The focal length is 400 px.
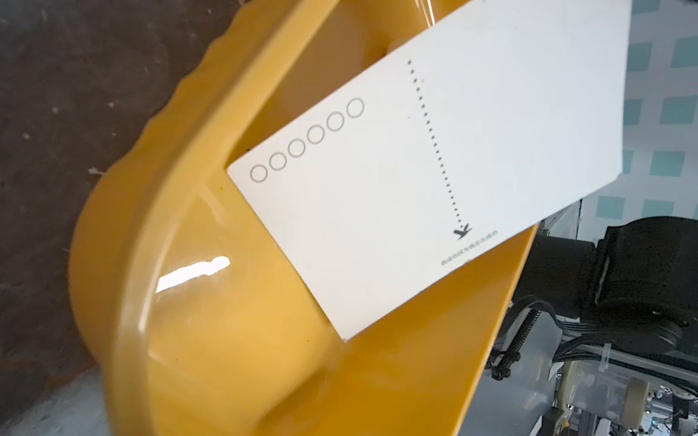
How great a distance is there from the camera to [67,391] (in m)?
0.10

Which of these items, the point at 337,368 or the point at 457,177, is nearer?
the point at 457,177

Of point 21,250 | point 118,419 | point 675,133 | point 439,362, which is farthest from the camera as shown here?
point 675,133

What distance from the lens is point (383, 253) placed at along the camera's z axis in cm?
17.2

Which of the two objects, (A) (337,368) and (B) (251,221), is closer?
(B) (251,221)

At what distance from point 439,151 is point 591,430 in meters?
1.21

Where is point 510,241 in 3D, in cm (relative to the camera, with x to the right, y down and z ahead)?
(7.6, 1.2, 20.9)

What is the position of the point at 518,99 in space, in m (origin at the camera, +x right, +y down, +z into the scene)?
(0.058, -0.038, 0.159)

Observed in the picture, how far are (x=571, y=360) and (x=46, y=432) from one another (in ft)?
2.41

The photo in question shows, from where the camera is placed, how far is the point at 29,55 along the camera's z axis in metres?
0.09

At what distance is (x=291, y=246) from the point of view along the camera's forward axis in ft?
0.52

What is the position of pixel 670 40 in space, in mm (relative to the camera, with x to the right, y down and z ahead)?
(364, -187, 551)

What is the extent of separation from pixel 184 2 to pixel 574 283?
32.9cm

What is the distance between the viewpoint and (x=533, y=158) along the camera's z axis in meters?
0.17

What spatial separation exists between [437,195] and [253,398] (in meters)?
0.11

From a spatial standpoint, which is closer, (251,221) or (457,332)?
(251,221)

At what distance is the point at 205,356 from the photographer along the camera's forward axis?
134mm

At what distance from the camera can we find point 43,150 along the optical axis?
0.09 meters

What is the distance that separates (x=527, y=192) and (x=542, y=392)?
21.95 inches

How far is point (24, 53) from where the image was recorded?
88mm

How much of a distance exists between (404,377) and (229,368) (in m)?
0.08

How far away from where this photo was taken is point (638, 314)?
0.31 m

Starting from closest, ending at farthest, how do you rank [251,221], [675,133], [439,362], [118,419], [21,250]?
1. [118,419]
2. [21,250]
3. [251,221]
4. [439,362]
5. [675,133]
